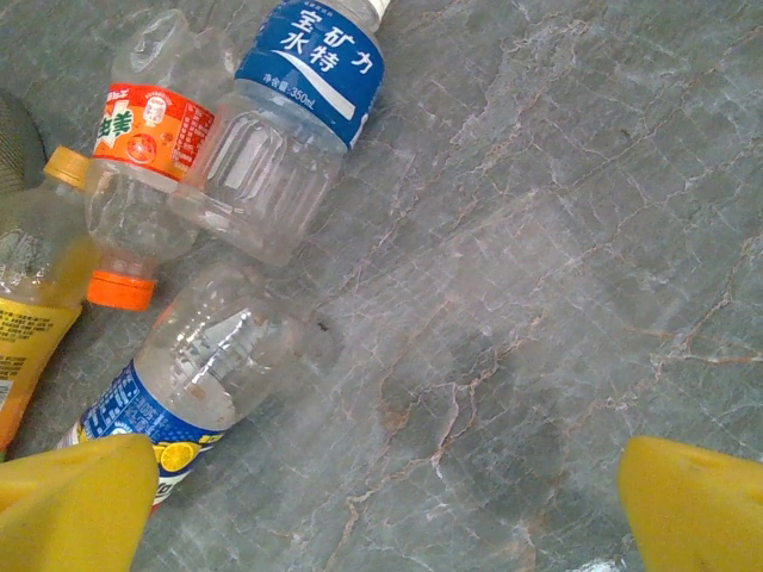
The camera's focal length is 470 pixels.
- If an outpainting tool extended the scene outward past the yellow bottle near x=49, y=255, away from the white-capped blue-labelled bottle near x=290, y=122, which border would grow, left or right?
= left
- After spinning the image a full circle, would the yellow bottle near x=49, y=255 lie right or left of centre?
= left
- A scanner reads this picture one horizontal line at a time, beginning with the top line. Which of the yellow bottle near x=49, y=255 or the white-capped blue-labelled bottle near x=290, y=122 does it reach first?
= the white-capped blue-labelled bottle
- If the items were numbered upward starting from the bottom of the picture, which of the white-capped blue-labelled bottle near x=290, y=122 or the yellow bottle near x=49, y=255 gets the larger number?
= the white-capped blue-labelled bottle
